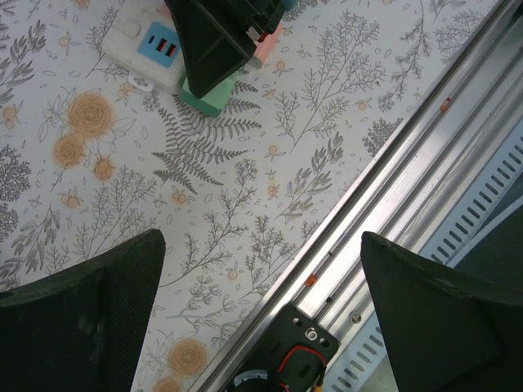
jaw tip to the plug @ (210, 91) distance:
19.2 centimetres
fingertip approach distance the strip @ (134, 39):
21.8 centimetres
the strip @ (134, 39) offset left or right of the gripper:
Left: 11.9 centimetres
the aluminium rail @ (409, 155) left-right relation to gripper:
Right
